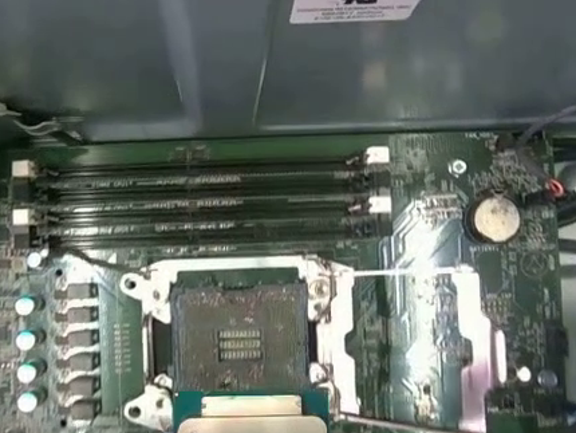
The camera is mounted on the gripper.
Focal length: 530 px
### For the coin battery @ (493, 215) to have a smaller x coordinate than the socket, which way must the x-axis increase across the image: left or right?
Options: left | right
left

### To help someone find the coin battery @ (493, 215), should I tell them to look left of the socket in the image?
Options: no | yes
no

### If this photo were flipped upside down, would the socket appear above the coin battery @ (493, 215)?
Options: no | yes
yes

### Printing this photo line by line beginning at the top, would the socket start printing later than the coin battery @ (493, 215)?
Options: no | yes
yes

